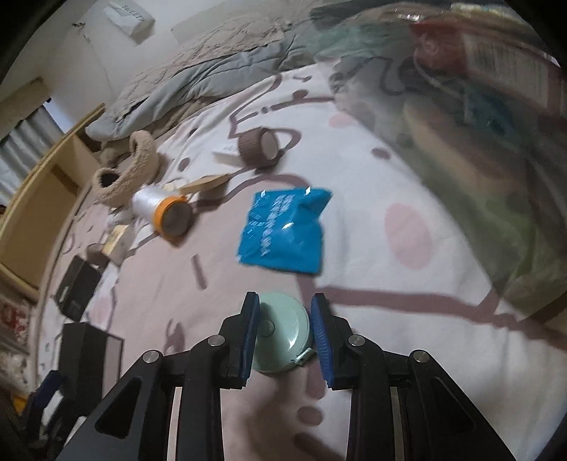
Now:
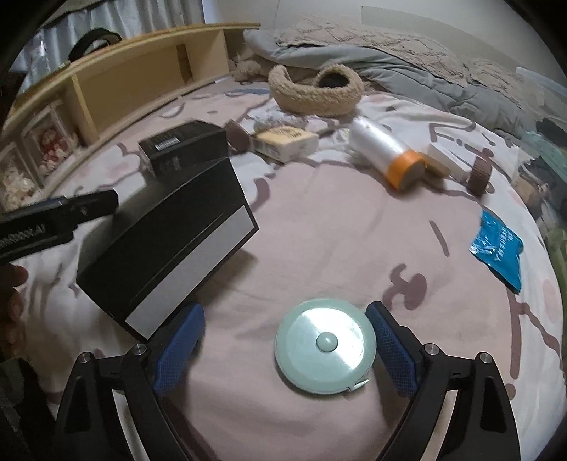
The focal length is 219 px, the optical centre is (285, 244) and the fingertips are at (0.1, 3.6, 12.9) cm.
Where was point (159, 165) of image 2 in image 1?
[67, 311]
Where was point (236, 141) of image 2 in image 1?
[98, 260]
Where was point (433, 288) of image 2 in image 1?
[188, 330]
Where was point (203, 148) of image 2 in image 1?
[84, 281]
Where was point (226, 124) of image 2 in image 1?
[86, 253]
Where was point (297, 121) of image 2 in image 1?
[122, 214]
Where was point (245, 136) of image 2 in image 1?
[99, 254]
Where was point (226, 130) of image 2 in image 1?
[86, 259]
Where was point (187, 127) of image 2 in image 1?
[70, 269]
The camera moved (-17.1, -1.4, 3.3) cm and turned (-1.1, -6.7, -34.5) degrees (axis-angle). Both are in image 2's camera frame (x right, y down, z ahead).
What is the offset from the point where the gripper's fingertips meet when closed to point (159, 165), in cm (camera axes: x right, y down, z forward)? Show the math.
Same point in image 1: (67, 311)
Lens distortion: too large to triangulate
Depth ~ 20.0 cm
Right of the camera ~ -13.9 cm
Down from the camera ~ -8.7 cm
From the fingertips = (right, down, depth) - fingertips = (-13.9, -8.7, 20.0) - (0.1, 3.6, 12.9) = (-14.0, -12.3, 7.1) cm
Would closing now pinch that exact spot? no
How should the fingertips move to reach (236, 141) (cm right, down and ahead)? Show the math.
Same point in image 1: (98, 260)
Lens distortion: too large to triangulate
Depth ~ 25.4 cm
Right of the camera ~ -6.4 cm
Down from the camera ~ -13.2 cm
From the fingertips = (right, down, depth) - fingertips = (-6.4, -13.2, 25.4) - (0.1, 3.6, 12.9) = (-6.5, -16.8, 12.5) cm
Would closing now pinch that exact spot? no
